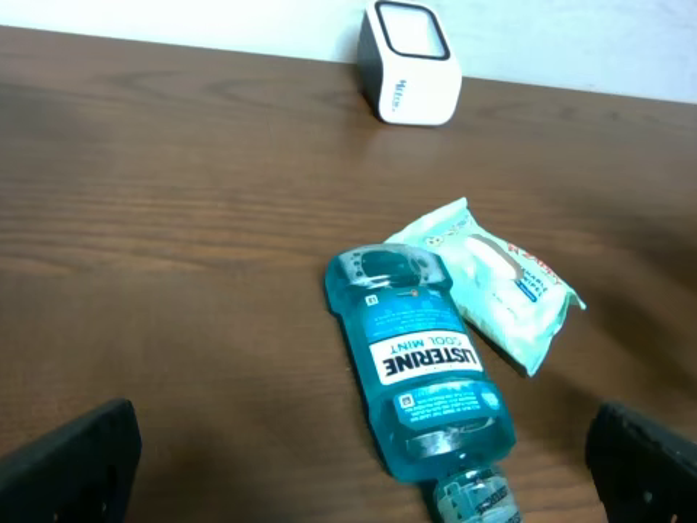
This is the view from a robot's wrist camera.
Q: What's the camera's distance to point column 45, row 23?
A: 48.5 cm
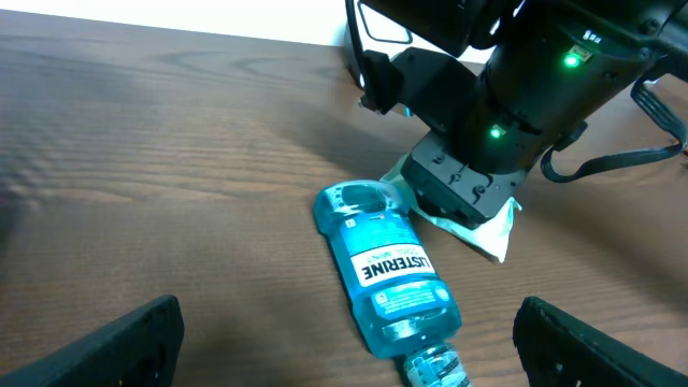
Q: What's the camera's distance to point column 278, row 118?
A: 39.7 cm
